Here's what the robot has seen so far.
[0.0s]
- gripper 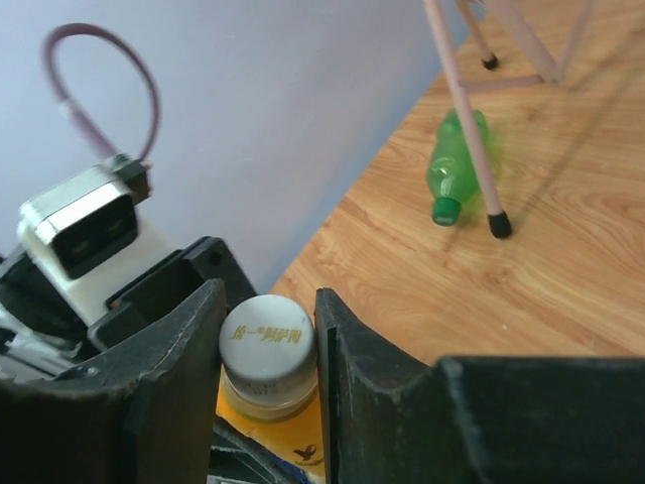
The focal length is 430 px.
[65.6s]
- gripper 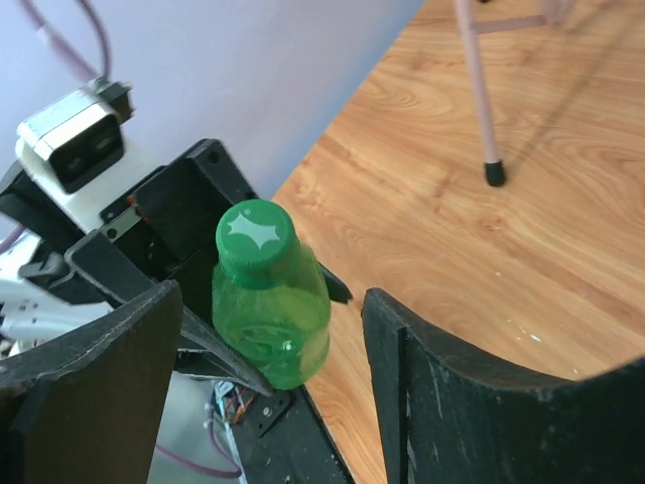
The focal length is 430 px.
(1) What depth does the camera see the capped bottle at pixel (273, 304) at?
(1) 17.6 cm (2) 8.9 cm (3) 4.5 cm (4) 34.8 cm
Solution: 1
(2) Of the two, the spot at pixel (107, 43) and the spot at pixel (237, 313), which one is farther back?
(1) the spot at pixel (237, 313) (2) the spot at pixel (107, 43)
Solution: 2
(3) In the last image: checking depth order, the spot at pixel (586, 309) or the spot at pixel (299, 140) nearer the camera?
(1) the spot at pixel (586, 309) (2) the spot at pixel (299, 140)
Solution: 1
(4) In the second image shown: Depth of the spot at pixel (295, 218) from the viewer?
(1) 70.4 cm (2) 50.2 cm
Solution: 1
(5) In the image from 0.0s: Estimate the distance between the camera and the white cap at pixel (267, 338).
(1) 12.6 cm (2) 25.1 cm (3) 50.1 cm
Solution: 1
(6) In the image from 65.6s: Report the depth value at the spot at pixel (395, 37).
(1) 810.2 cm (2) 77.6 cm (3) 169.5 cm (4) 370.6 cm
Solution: 2
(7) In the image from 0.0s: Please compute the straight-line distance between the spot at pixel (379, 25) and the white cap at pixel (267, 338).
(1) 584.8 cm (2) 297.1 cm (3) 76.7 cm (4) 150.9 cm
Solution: 3
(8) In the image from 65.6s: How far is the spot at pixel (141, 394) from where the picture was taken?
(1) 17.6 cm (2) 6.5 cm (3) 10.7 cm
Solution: 3
